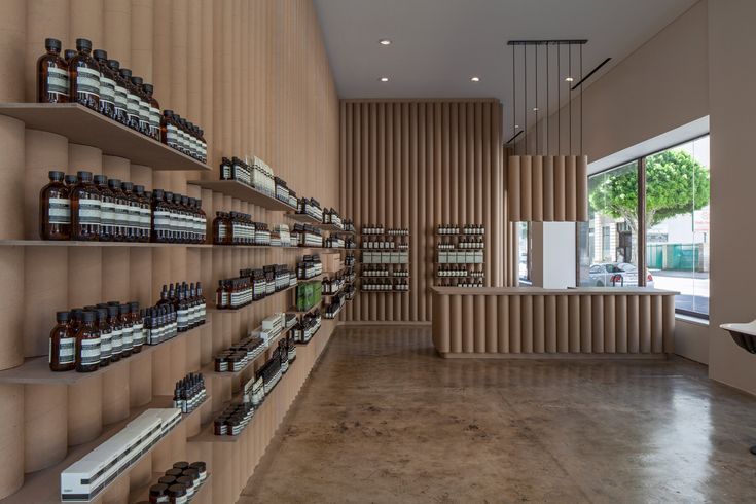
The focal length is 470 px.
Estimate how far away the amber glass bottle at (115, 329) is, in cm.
145.4
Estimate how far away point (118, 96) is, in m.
1.529
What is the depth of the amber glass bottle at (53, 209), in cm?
132.7
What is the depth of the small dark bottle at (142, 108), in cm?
168.9
